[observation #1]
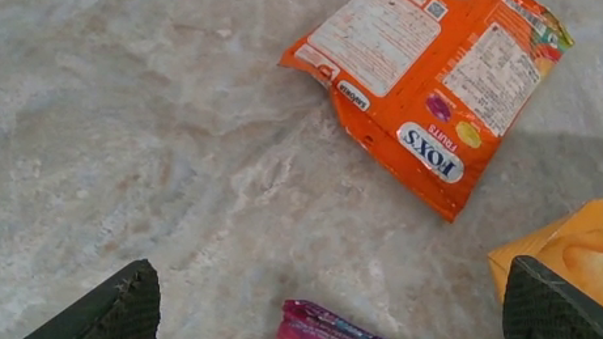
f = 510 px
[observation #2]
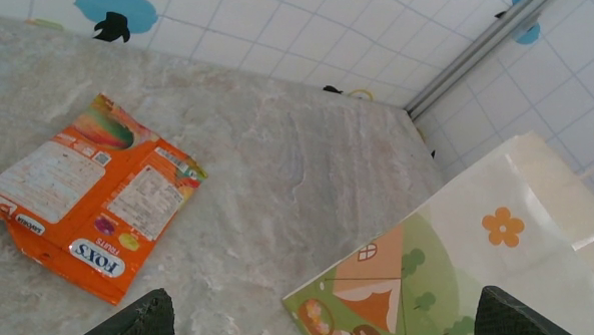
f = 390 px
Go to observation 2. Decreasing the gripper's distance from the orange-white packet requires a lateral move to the left.
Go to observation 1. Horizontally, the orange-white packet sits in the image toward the right.
